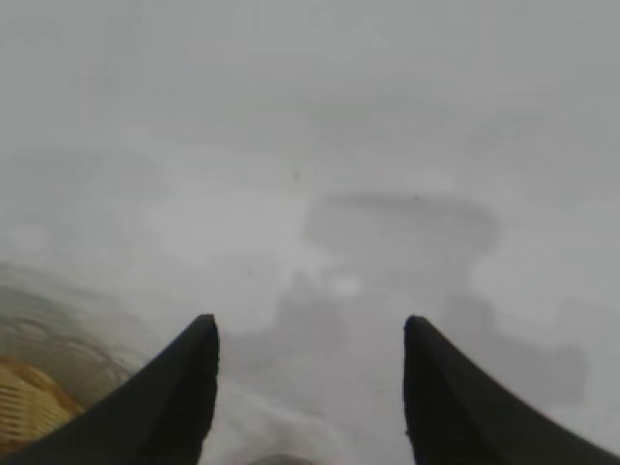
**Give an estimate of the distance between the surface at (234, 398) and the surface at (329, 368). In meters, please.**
0.046 m

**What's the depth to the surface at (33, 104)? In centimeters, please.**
26.7 cm

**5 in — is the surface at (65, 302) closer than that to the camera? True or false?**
False

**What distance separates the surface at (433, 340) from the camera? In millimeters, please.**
107 mm

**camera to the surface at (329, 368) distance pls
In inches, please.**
8.6 in

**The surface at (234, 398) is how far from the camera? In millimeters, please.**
226 mm

